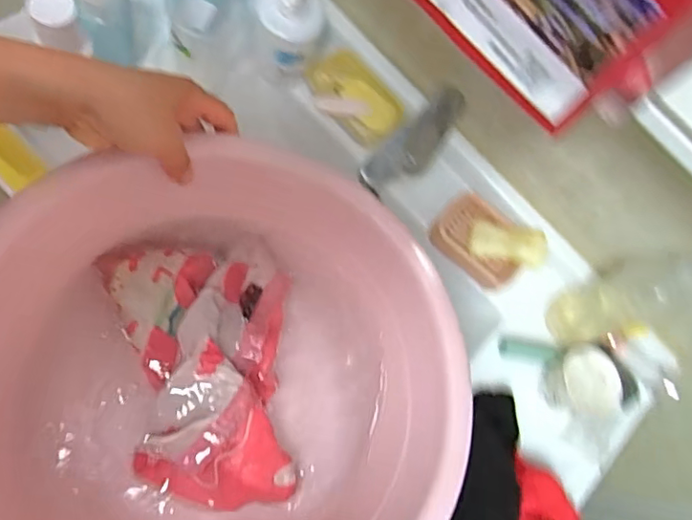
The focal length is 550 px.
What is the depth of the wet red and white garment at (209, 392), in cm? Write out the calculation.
Edge pixels: (195, 248), (195, 503)
Physical size ≈ 22.2 cm
Apparent size = 503 - 248 = 255 px
Depth = focal length · physical size / apparent size = 550 · 22.2 / 255 = 47.9 cm
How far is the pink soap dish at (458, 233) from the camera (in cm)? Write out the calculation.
Edge pixels: (443, 208), (517, 271)
Physical size ≈ 12.7 cm
Apparent size = √((517 - 443)² + (271 - 208)²) = 97 px
Depth = focal length · physical size / apparent size = 550 · 12.7 / 97 = 72.0 cm
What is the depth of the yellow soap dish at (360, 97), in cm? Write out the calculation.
Edge pixels: (315, 59), (390, 133)
Physical size ≈ 13.8 cm
Apparent size = √((390 - 315)² + (133 - 59)²) = 105 px
Depth = focal length · physical size / apparent size = 550 · 13.8 / 105 = 72.3 cm
